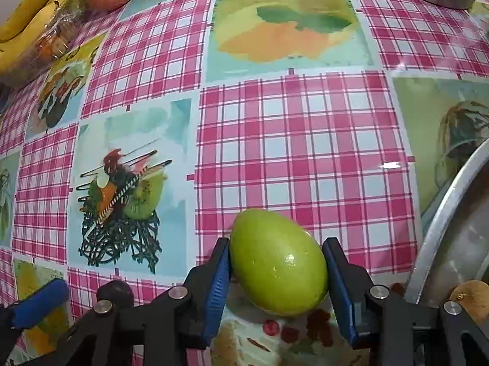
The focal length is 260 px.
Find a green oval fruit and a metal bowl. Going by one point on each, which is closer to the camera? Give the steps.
Green oval fruit: at (279, 266), depth ≈ 9.3 cm
Metal bowl: at (473, 228), depth ≈ 11.6 cm
Comparison: 9.3 < 11.6
Closer to the camera: green oval fruit
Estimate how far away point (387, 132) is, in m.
0.138
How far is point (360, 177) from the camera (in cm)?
13.4
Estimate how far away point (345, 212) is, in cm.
13.1
